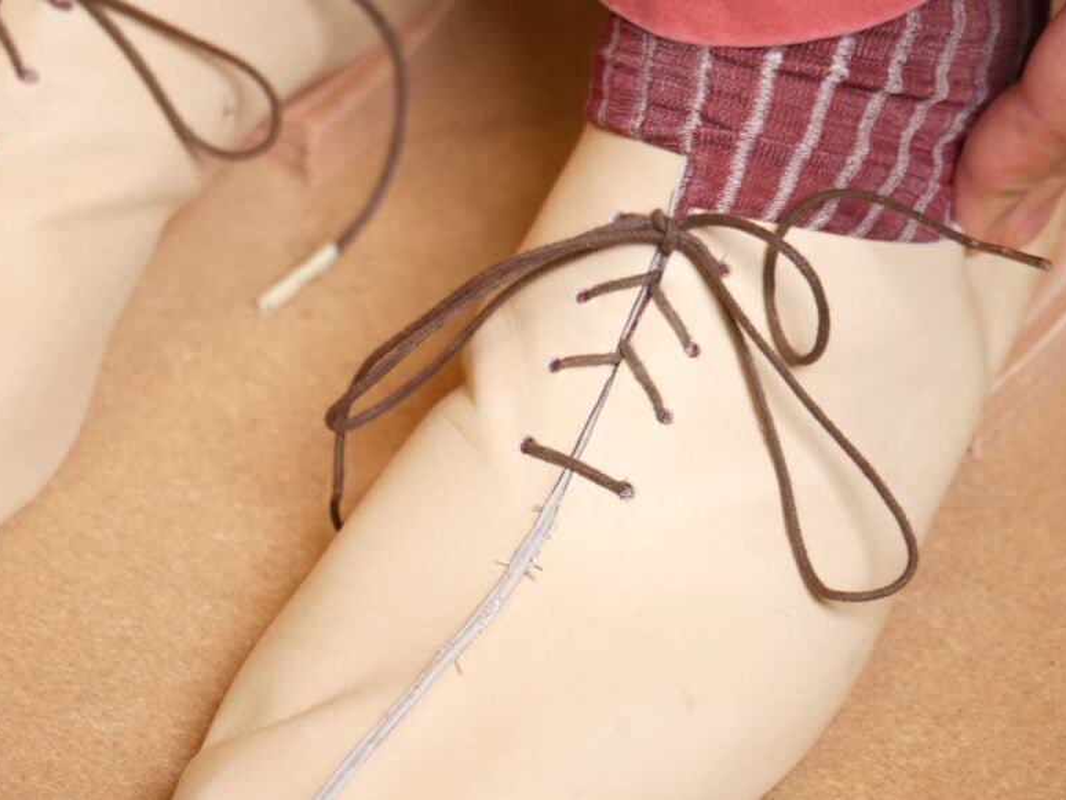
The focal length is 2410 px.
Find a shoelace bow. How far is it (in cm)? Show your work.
Position in the image: (627, 354)
Endpoints: (371, 354), (1046, 269)
Span in pixels = sqrt((1046 - 371)^2 + (354 - 269)^2) = 680 px
Actual span: about 16.5 cm
Distance from the camera = focal length * actual span / span in pixels = 2410 * 16.5 / 680 = 58.5 cm
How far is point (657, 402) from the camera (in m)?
0.576
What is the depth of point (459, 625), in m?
0.560
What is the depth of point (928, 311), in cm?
60.7
